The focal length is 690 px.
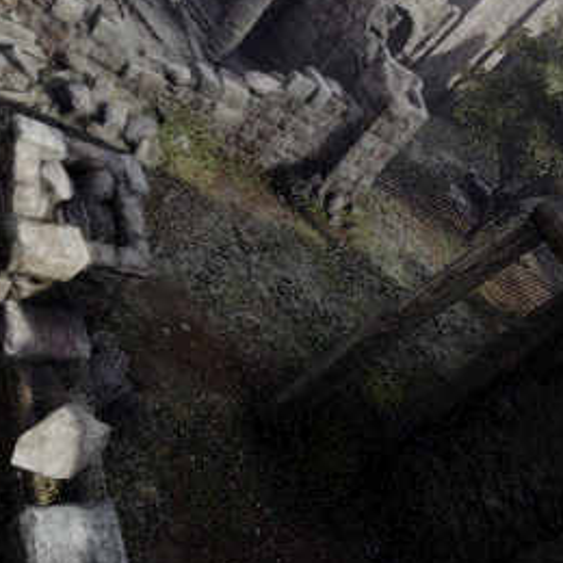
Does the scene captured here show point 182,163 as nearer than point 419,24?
Yes

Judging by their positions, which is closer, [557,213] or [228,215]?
[557,213]

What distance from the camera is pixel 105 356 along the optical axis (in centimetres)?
802

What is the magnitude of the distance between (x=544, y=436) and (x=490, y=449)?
765mm

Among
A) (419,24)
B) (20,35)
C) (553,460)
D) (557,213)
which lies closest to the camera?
(557,213)

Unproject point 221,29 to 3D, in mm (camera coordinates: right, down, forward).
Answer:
(-1365, -5954, 15623)

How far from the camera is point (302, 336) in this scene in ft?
39.0

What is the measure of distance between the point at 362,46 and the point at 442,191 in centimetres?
970

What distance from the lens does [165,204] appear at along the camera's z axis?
466 inches

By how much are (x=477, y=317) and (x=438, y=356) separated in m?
3.73

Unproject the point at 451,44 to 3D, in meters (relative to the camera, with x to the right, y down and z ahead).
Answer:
(7.90, -11.02, 30.24)

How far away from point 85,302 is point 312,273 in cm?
753

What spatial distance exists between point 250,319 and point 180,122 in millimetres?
4191

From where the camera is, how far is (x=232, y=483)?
342 inches

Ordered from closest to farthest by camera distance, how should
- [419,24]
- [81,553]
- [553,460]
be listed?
[81,553]
[553,460]
[419,24]

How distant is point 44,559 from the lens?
5.13 m

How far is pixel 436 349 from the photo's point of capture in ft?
49.6

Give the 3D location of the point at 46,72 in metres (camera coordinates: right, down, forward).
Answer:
(-3.86, -3.52, 11.37)

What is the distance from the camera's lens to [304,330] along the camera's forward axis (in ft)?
39.2

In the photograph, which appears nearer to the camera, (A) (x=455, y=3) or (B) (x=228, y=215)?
(B) (x=228, y=215)

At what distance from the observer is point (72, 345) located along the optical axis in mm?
6300

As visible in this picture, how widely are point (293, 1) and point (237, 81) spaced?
601 cm

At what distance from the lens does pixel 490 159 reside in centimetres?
3500
